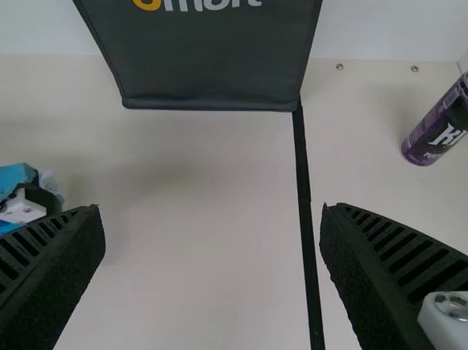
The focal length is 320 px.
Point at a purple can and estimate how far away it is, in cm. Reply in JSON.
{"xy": [464, 106], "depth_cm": 37.8}
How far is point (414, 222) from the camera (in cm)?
45.9
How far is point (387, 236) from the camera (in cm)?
9.1
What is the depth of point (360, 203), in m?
0.47
